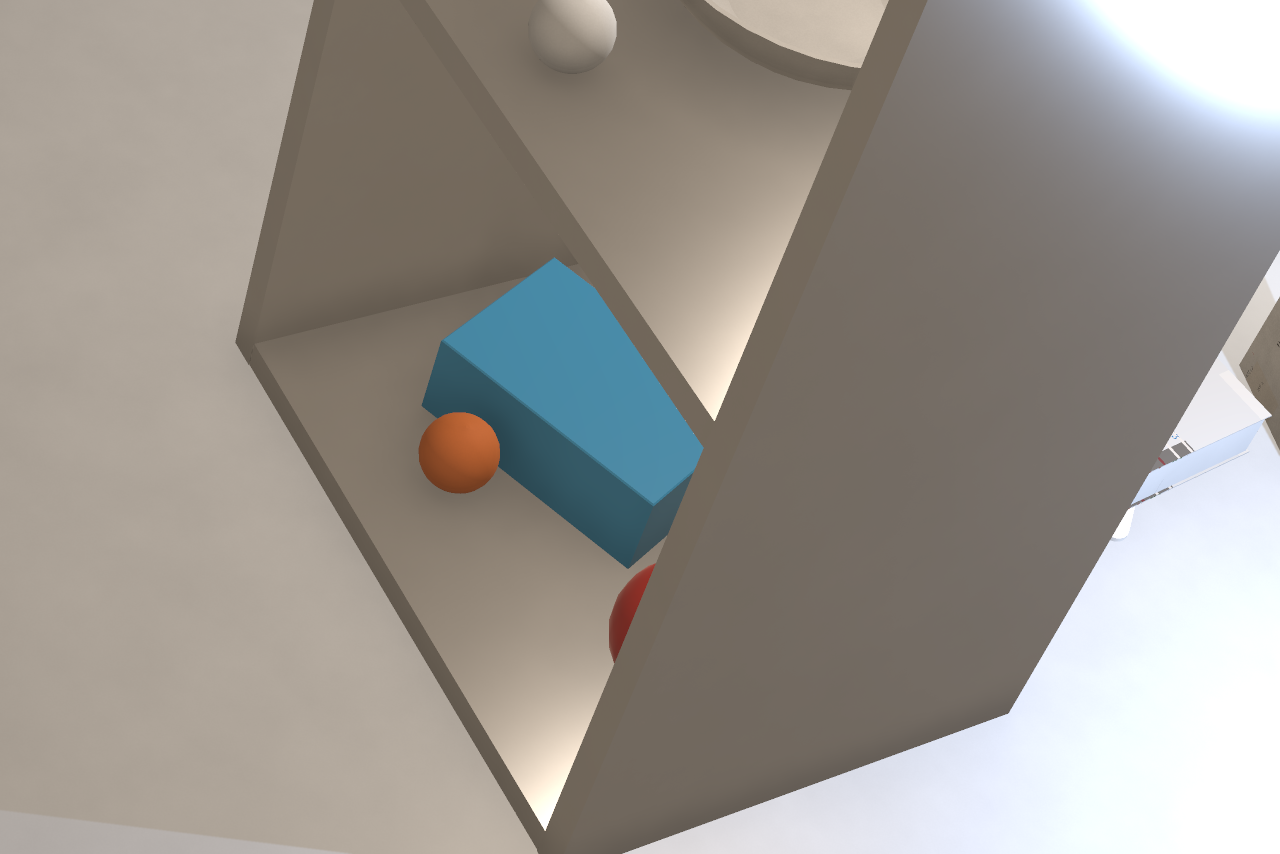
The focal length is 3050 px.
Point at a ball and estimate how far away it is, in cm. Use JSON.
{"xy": [459, 452], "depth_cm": 157.9}
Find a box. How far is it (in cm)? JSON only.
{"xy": [571, 410], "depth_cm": 159.4}
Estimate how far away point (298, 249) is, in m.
1.598
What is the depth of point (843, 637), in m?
1.446
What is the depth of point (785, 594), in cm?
137.7
